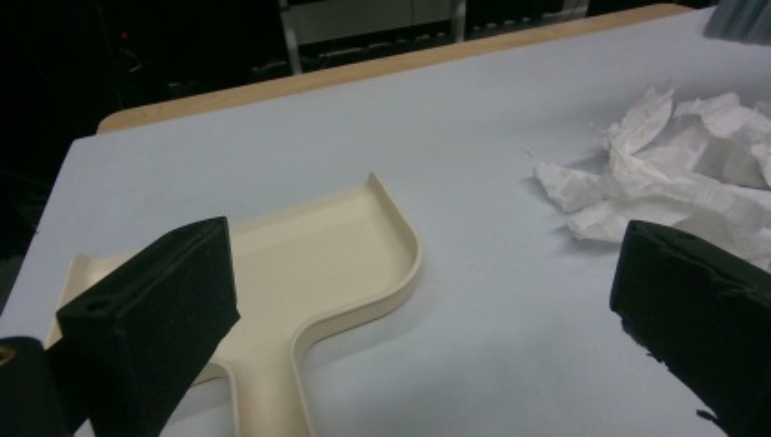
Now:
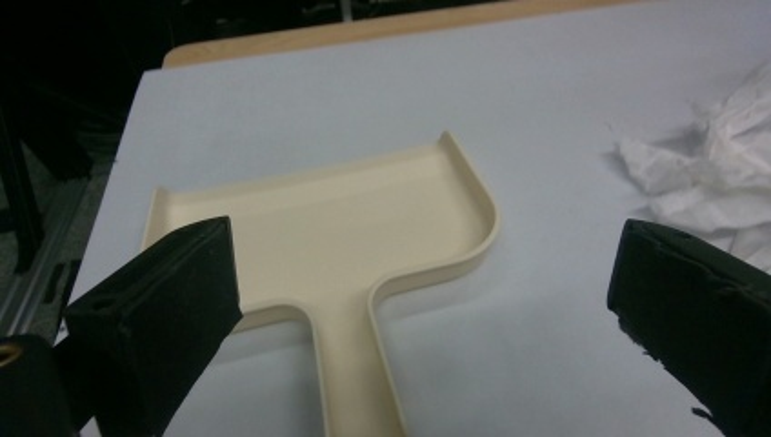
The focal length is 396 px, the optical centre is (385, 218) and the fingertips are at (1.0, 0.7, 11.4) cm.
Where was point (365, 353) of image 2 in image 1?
[286, 406]
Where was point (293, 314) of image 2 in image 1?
[216, 371]
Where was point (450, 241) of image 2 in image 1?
[377, 278]
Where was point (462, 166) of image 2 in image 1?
[388, 204]
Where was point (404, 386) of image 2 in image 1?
out of view
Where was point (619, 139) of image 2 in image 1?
[535, 164]
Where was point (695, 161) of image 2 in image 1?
[601, 177]
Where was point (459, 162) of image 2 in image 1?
[385, 201]
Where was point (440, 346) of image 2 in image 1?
[369, 388]
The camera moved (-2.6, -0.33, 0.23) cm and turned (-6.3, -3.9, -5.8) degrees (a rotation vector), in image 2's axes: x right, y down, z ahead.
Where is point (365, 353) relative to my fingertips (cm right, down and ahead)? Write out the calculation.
In image 1: (286, 406)
Lens distortion: small
Without the rotation = (286, 406) rotated by (6.3, 3.9, 5.8) degrees = (303, 344)
Shift in x = 303 - 365 = -62 px
Pixels from centre = 303 - 385 = -82 px
Depth = (focal length * move right - pixels from centre * move ahead) / shift = (396 * (-2.6) - (-82) * 0.23) / (-62) = (-1029.6 - (-18.86)) / (-62) = -1010.74 / (-62) = 16.3 cm
Right of the camera = (x - centre x) * depth / focal length = (365 - 385) * 16.3 / 396 = -0.8 cm
Down from the camera = (y - centre y) * depth / focal length = (353 - 218) * 16.3 / 396 = 5.6 cm
Offset = (right, down, depth) - fingertips = (-0.8, 5.6, 16.3) - (1.0, 0.7, 11.4) = (-1.8, 4.9, 4.9) cm
Between the fingers? no
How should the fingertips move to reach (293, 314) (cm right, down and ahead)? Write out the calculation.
In image 1: (216, 371)
Lens distortion: small
Without the rotation = (216, 371) rotated by (6.3, 3.9, 5.8) degrees = (240, 304)
Shift in x = 240 - 293 = -53 px
Pixels from centre = 240 - 385 = -145 px
Depth = (focal length * move right - pixels from centre * move ahead) / shift = (396 * (-2.6) - (-145) * 0.23) / (-53) = (-1029.6 - (-33.35)) / (-53) = -996.25 / (-53) = 18.8 cm
Right of the camera = (x - centre x) * depth / focal length = (293 - 385) * 18.8 / 396 = -4.4 cm
Down from the camera = (y - centre y) * depth / focal length = (314 - 218) * 18.8 / 396 = 4.6 cm
Offset = (right, down, depth) - fingertips = (-4.4, 4.6, 18.8) - (1.0, 0.7, 11.4) = (-5.4, 3.9, 7.4) cm
Between the fingers? no
